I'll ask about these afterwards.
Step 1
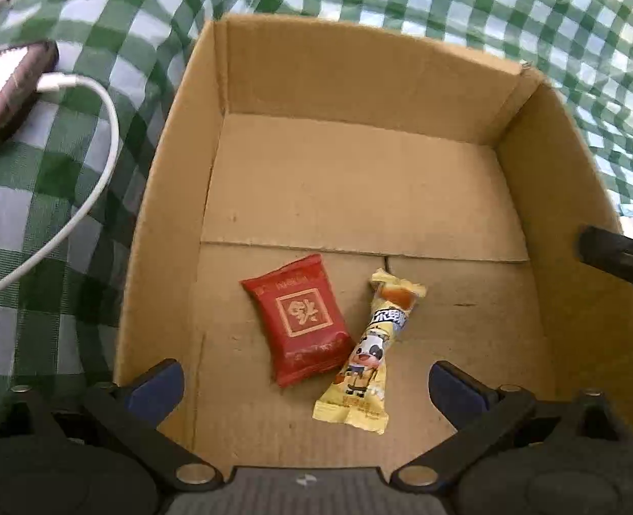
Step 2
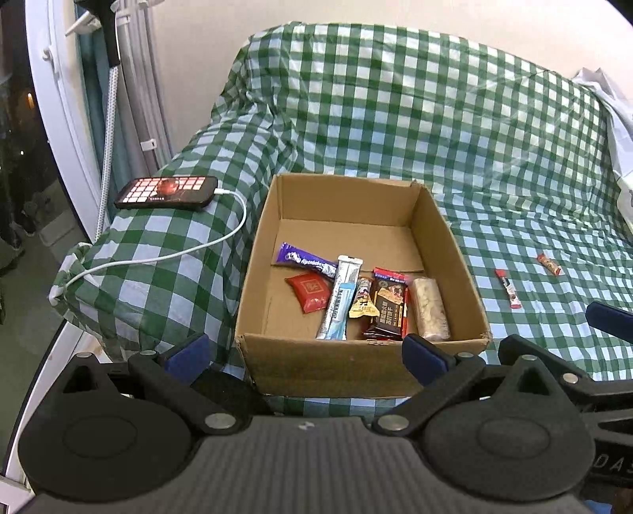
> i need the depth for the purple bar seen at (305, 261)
0.450 metres
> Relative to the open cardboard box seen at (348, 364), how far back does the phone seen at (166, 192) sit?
0.093 metres
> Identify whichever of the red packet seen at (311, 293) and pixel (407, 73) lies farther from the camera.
pixel (407, 73)
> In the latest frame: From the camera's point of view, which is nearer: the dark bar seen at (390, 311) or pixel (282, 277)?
the dark bar seen at (390, 311)
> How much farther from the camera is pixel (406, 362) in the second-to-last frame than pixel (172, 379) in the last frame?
0.161 metres
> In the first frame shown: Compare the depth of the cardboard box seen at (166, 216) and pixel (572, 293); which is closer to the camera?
the cardboard box seen at (166, 216)
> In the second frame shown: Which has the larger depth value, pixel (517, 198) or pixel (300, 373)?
pixel (517, 198)
